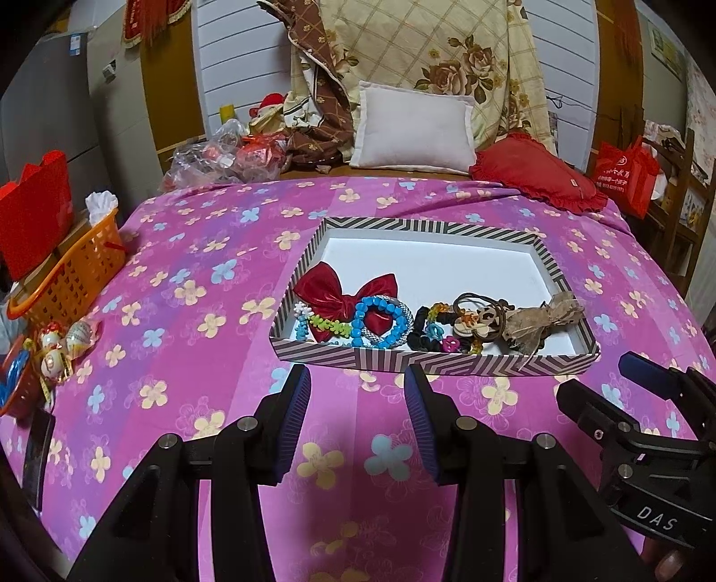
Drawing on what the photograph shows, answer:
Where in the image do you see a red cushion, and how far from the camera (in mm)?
(535, 173), 562 mm

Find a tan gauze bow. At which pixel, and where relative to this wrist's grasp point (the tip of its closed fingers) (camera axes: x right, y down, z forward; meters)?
(544,320), offset (0.180, -0.015, 0.091)

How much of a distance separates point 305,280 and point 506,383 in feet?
0.751

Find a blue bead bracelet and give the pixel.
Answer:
(381,325)

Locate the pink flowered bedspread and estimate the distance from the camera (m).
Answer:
(188,287), 0.328 m

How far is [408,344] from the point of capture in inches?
10.22

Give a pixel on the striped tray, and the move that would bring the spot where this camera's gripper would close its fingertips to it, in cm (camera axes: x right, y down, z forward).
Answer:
(430, 361), offset (6.0, 1.5, 9.0)

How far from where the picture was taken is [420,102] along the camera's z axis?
29.60 inches

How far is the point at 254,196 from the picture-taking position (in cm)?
58.2

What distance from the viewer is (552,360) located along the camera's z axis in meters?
0.202

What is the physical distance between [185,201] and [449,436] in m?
0.813

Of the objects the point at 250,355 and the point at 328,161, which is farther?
the point at 328,161

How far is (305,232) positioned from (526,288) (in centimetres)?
32.5

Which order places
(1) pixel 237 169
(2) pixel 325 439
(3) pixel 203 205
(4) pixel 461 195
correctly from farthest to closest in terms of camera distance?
(1) pixel 237 169 → (3) pixel 203 205 → (4) pixel 461 195 → (2) pixel 325 439

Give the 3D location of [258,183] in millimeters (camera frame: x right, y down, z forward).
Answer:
(-269, -315, 660)

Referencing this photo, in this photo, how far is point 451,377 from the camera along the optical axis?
0.776 ft

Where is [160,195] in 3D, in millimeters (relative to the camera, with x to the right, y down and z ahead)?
(-654, -348, 690)

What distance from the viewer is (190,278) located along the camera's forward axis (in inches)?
13.51

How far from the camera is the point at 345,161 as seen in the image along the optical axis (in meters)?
0.807

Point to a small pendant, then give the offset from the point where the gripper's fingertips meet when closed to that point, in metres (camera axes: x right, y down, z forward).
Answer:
(477, 320), offset (0.120, -0.014, 0.129)

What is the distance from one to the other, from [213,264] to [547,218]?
65.8 centimetres

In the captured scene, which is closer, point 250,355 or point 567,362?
point 567,362

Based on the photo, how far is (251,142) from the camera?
77.0 centimetres
